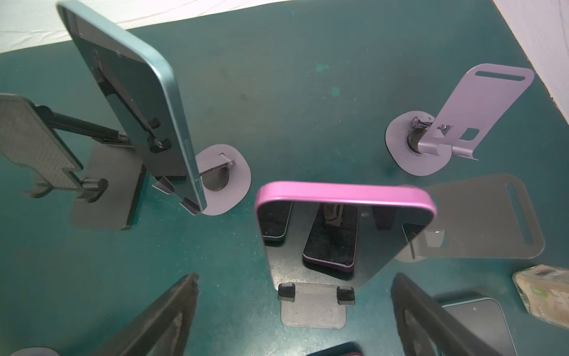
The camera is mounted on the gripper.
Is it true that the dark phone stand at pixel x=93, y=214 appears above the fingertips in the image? Yes.
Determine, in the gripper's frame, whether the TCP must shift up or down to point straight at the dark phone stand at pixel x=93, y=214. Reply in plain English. In the tool frame, pointing straight at the dark phone stand at pixel x=93, y=214 requires the gripper to move down.
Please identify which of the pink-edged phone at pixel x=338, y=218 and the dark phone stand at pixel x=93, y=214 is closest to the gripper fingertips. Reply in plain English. From the fingertips, the nearer of the pink-edged phone at pixel x=338, y=218 and the dark phone stand at pixel x=93, y=214 is the pink-edged phone.
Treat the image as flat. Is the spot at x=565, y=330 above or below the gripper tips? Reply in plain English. The spot at x=565, y=330 appears below the gripper tips in the image.
